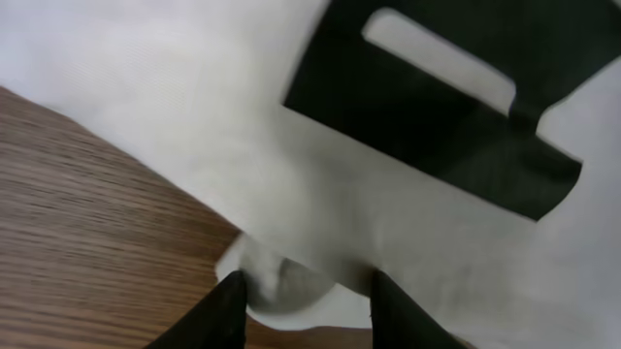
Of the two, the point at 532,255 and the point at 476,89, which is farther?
the point at 532,255

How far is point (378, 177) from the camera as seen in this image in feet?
0.366

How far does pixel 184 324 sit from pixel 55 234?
70 mm

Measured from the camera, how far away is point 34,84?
83mm

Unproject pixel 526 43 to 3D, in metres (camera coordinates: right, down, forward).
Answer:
(0.068, -0.042, 0.099)

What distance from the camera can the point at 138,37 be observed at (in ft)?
0.270

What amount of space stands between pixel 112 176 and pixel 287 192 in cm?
5.5

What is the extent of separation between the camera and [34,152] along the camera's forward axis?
90mm

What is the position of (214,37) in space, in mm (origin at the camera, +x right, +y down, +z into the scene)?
(-26, -38, 85)

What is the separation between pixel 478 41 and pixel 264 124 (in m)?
0.072

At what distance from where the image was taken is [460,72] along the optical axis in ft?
0.328

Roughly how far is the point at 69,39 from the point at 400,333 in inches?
4.22

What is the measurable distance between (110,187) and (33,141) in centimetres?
2.3

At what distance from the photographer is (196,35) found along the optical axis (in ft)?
0.276

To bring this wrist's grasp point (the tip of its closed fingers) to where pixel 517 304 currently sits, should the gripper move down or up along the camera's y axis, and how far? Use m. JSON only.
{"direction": "down", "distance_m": 0.023}

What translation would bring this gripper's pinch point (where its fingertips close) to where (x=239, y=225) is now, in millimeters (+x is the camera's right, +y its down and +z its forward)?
(-24, -17, 13)

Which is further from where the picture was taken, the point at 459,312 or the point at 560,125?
the point at 459,312

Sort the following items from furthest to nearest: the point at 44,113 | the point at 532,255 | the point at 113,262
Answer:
the point at 532,255
the point at 113,262
the point at 44,113

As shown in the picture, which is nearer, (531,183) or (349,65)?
(349,65)

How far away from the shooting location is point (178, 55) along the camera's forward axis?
8.6 cm

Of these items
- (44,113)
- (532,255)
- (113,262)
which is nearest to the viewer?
(44,113)

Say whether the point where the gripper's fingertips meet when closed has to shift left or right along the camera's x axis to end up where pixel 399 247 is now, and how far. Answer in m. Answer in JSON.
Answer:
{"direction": "right", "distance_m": 0.035}

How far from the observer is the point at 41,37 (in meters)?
0.080

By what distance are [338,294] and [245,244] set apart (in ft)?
0.131

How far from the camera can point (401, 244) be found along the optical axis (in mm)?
121

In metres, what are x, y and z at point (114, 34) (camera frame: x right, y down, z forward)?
(-0.051, -0.037, 0.081)

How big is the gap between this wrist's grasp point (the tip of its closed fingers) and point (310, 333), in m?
0.052
